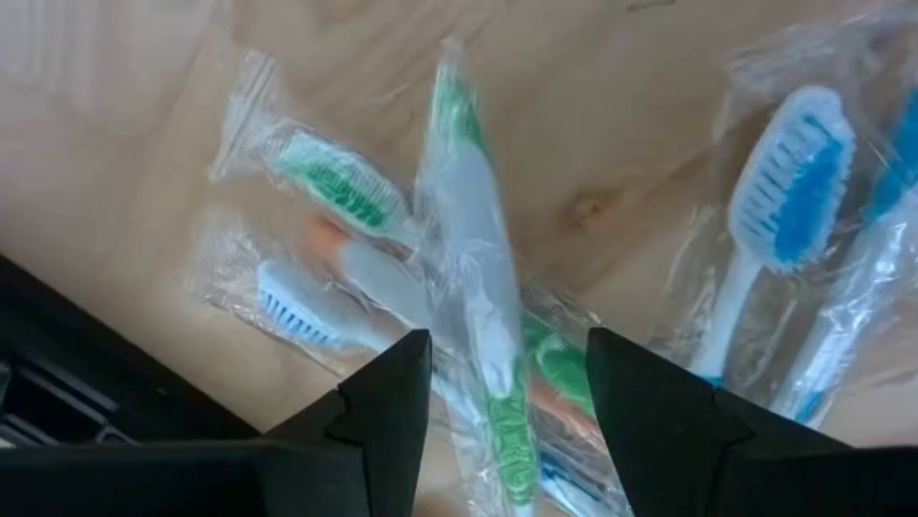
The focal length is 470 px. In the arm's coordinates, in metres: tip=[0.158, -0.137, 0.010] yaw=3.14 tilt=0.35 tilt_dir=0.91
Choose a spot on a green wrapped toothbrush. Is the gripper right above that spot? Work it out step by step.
Green wrapped toothbrush: pixel (481, 316)
Where the gripper would land: (510, 320)
Error right in the image ≈ -0.007 m
Error up in the image ≈ 0.000 m
Image right, in the arm's axes = (cos(yaw), sin(yaw)) = (cos(3.14), sin(3.14)) = (-1.000, 0.002)
Image up, in the arm's axes = (-sin(yaw), cos(yaw)) = (-0.002, -1.000)
Move = error right * image right + error up * image up = -0.007 * (-1.000, 0.002) + 0.000 * (-0.002, -1.000) = (0.007, 0.000) m
Goal = tip + move = (0.158, -0.137) + (0.007, 0.000) = (0.165, -0.137) m
Length of the move = sqrt(0.007^2 + 0.000^2) = 0.007 m
Lined up (within 0.02 m)? 0.007 < 0.02, so yes
